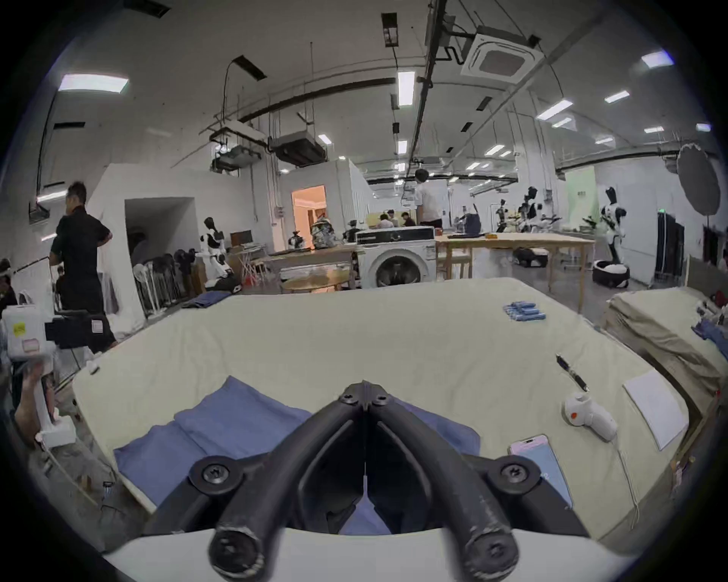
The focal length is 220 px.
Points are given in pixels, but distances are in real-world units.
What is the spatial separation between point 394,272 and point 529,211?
139.98 inches

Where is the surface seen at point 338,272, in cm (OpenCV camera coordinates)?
(-27.3, -20.3, 229.1)

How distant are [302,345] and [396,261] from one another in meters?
1.160

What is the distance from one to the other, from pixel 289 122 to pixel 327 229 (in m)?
6.991

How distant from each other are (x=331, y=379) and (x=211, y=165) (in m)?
6.966

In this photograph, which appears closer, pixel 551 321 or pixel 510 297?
pixel 551 321

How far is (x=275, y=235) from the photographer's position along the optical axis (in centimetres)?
607.5

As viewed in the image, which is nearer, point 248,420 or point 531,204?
point 248,420

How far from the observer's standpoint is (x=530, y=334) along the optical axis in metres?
0.505

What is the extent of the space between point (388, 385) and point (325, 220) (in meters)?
1.737

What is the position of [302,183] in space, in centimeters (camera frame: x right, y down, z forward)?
(-195.5, -339.2, 610.6)

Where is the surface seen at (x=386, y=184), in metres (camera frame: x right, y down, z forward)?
(0.917, -4.305, 8.013)

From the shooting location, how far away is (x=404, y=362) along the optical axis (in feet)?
1.650

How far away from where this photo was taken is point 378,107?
569.9 centimetres

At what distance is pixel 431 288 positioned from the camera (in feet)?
3.365

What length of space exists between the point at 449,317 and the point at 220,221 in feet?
19.799

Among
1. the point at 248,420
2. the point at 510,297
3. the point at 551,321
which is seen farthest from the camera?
the point at 510,297

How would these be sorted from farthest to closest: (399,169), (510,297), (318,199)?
(399,169) > (318,199) > (510,297)

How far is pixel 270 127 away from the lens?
483.4 centimetres

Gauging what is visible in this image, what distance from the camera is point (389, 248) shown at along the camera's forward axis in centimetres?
157.1

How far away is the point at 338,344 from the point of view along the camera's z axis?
622 millimetres

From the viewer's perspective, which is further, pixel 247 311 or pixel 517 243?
pixel 517 243

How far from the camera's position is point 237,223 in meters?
5.302
